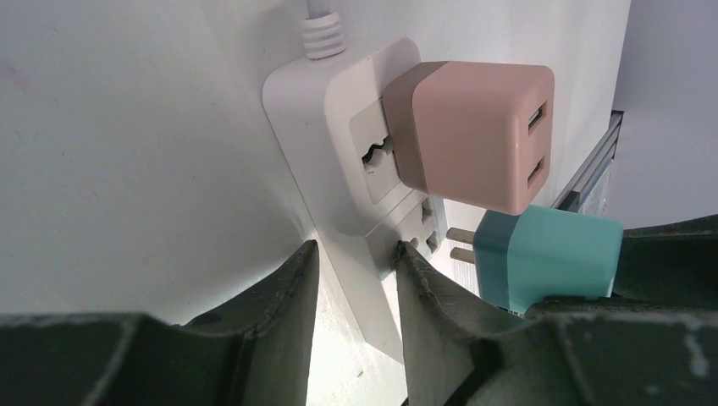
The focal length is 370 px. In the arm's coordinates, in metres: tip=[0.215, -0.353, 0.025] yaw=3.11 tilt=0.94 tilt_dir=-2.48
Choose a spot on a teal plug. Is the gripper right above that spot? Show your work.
Teal plug: at (547, 251)
Going straight down, the gripper lands at: (357, 247)
Offset right in the picture ~ 0.023 m
Offset up in the picture ~ 0.012 m
Picture right, in the arm's axes = (cos(yaw), sin(yaw)) = (cos(3.11), sin(3.11)) = (-1.000, 0.032)
Picture up, in the arm's axes = (-sin(yaw), cos(yaw)) = (-0.032, -1.000)
Move = offset right * picture right + offset up * picture up = 0.023 * (-1.000, 0.032) + 0.012 * (-0.032, -1.000) = (-0.023, -0.011) m
Goal = tip + move = (0.215, -0.353) + (-0.023, -0.011) = (0.192, -0.364) m
Distance to move = sqrt((-0.023)**2 + (-0.011)**2) = 0.025 m
Lined up (within 0.02 m)? 0.025 >= 0.02, so no
